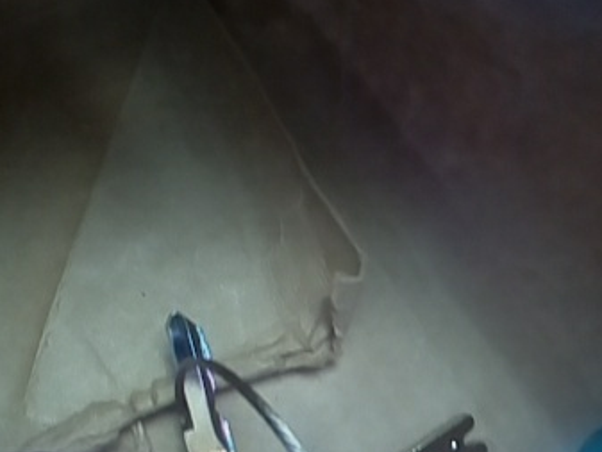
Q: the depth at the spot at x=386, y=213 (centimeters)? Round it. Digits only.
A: 12
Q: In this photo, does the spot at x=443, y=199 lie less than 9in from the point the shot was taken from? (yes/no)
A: yes
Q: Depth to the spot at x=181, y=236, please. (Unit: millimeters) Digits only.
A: 117
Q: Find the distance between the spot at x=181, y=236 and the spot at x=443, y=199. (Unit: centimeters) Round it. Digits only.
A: 5
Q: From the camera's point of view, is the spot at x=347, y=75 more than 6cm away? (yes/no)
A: yes
